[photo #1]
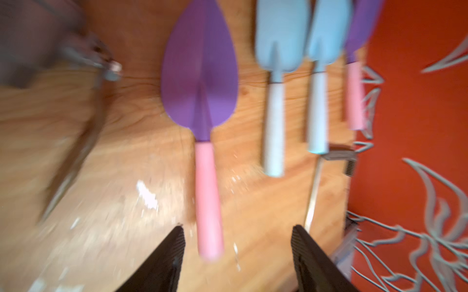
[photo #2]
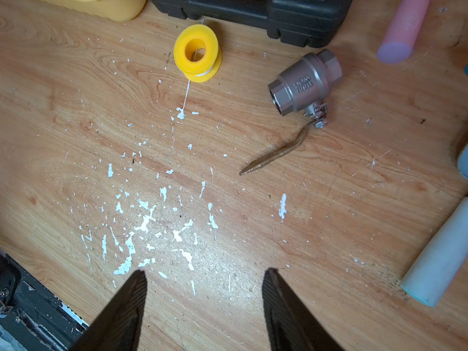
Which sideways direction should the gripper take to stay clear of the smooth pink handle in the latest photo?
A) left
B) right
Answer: A
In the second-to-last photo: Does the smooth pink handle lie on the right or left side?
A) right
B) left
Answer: A
